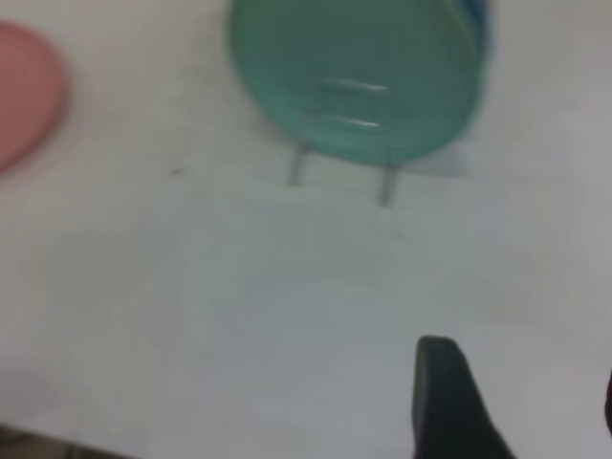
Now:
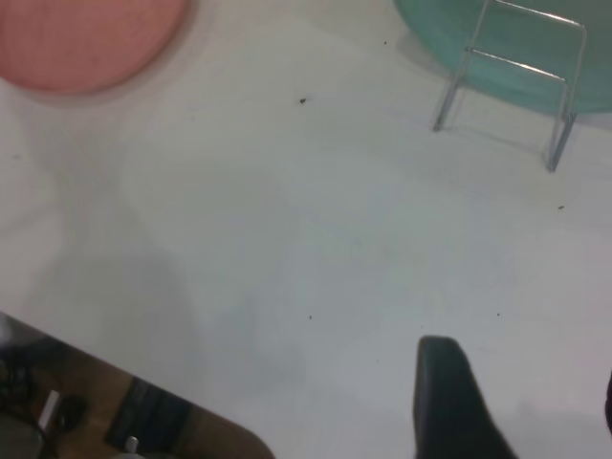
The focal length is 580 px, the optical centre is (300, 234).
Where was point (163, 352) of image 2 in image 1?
[61, 409]
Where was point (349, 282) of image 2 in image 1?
[235, 317]
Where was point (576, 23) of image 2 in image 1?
[384, 93]
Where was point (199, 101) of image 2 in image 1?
[80, 180]
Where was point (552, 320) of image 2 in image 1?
[404, 322]
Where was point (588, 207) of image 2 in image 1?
[417, 231]
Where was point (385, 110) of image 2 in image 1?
[250, 173]
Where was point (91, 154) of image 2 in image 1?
out of view
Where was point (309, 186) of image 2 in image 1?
[190, 241]
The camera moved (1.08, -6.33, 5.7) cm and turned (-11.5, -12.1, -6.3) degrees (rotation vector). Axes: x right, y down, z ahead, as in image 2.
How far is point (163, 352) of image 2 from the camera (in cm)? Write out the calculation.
Same point in image 1: (61, 409)
Lens distortion: small
With the camera's turn undone = (61, 409) rotated by (11.5, 12.1, 6.3) degrees = (191, 263)
Shift in y = 263 - 352 = -89 px
Pixels from centre = 263 - 234 = 29 px
Depth = (focal length * move down - pixels from centre * move ahead) / shift = (580 * (-6.33) - 29 * 5.7) / (-89) = (-3671.4 - 165.3) / (-89) = -3836.7 / (-89) = 43.1 cm
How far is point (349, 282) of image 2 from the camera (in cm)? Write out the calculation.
Same point in image 1: (235, 317)
Lens distortion: small
With the camera's turn undone = (235, 317) rotated by (11.5, 12.1, 6.3) degrees = (356, 199)
Shift in y = 199 - 282 = -83 px
Pixels from centre = 199 - 234 = -35 px
Depth = (focal length * move down - pixels from centre * move ahead) / shift = (580 * (-6.33) - (-35) * 5.7) / (-83) = (-3671.4 - (-199.5)) / (-83) = -3471.9 / (-83) = 41.8 cm
